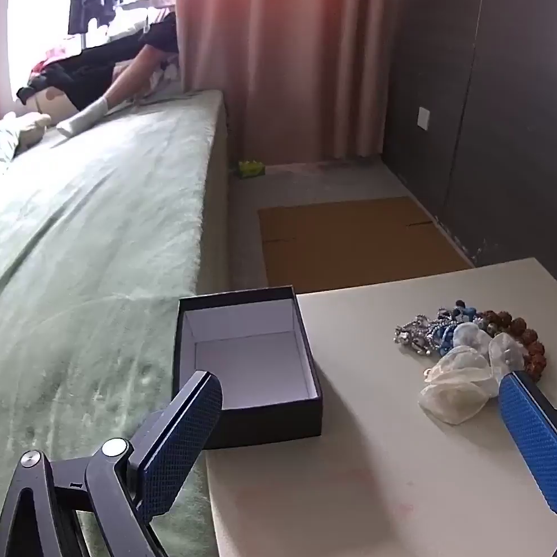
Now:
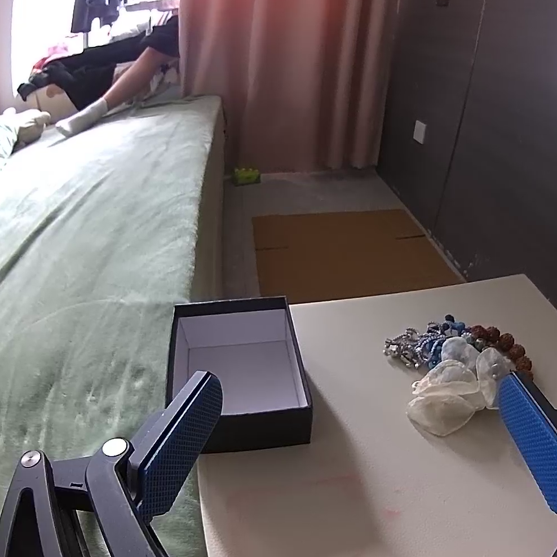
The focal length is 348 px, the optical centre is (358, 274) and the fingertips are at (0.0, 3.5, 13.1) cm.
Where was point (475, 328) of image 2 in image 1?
[486, 313]
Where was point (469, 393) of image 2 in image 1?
[482, 379]
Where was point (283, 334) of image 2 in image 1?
[291, 324]
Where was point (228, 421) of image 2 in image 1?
[236, 415]
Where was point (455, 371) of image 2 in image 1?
[467, 358]
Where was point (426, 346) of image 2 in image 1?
[437, 333]
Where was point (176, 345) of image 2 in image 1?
[182, 339]
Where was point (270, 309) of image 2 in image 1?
[277, 299]
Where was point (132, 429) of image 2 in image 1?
[136, 427]
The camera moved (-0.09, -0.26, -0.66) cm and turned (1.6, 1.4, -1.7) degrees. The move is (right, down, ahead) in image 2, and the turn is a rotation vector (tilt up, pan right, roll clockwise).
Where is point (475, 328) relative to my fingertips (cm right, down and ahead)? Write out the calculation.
Same point in image 1: (486, 313)
Lens distortion: small
Without the rotation = (486, 313) rotated by (-1.6, -1.4, 1.7) degrees = (476, 326)
Parallax in y = 326 − 328 = -2 px, too small to triangulate
Estimated depth ≈ 34.6 cm
Right of the camera ≈ 12.3 cm
Down from the camera ≈ 5.7 cm
From the fingertips = (right, down, depth) − fingertips = (12.3, 5.7, 34.6) − (0.0, 3.5, 13.1) = (12.3, 2.2, 21.5) cm
Between the fingers? no
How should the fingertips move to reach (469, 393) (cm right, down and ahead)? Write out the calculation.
Same point in image 1: (482, 379)
Lens distortion: too large to triangulate
Estimated depth ≈ 27.0 cm
Right of the camera ≈ 9.4 cm
Down from the camera ≈ 10.0 cm
From the fingertips = (right, down, depth) − fingertips = (9.4, 10.0, 27.0) − (0.0, 3.5, 13.1) = (9.4, 6.5, 13.9) cm
Between the fingers? no
